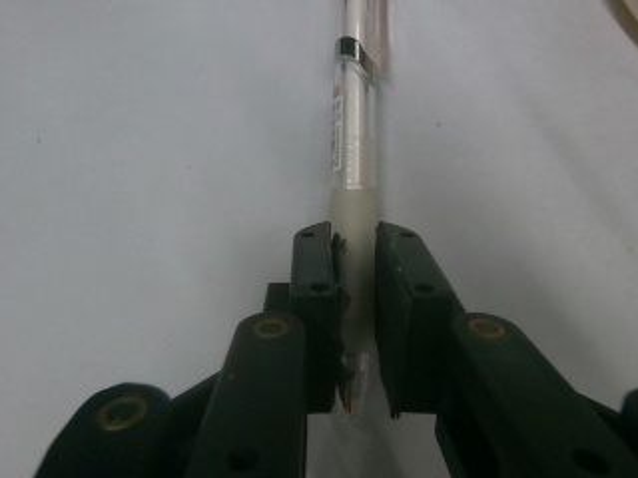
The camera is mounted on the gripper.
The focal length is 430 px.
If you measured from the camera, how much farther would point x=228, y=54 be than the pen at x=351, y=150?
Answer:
0.030m
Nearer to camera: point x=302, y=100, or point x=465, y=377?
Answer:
Point x=465, y=377
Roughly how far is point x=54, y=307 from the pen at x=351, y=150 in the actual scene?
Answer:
0.086m
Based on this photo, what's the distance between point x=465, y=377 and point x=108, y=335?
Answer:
0.087m
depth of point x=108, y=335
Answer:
0.109m
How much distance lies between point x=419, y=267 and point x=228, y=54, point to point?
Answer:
0.087m
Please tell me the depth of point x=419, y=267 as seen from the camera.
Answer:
0.081m
